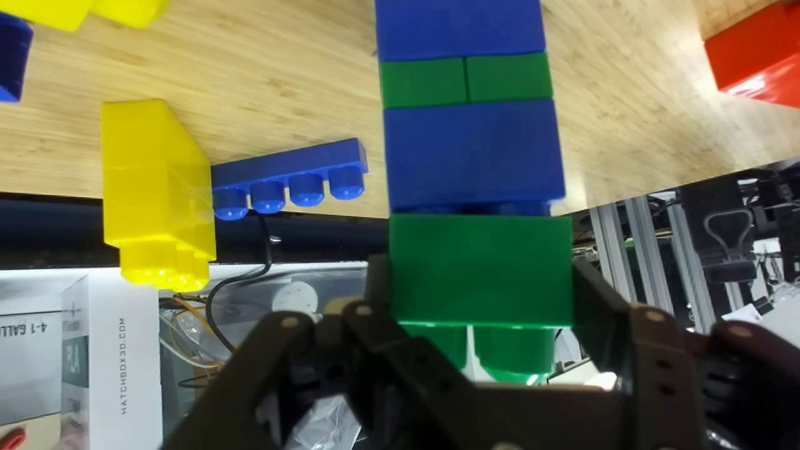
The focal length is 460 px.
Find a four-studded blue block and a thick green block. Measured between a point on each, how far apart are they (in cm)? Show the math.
Four-studded blue block: at (473, 154), depth ≈ 17.0 cm
Thick green block: at (479, 266), depth ≈ 15.0 cm
Offset in the image plane ≈ 4.0 cm
Depth offset = 17.0 − 15.0 = 2.0 cm
Straight-line distance = √(offset in the image plane² + depth offset²) = √(4.0² + 2.0²) = 4.5 cm
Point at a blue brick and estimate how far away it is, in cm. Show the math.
Position in the image: (429, 29)
Edges: (376, 31), (542, 23)
Span in the image = √((542 − 376)² + (31 − 23)²) = 166 px
Actual span ≈ 6.4 cm
Distance from the camera = focal length × actual span / span in the image = 460 × 6.4 / 166 = 17.7 cm
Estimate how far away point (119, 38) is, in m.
0.19
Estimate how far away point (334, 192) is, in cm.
33.8
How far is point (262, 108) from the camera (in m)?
0.27
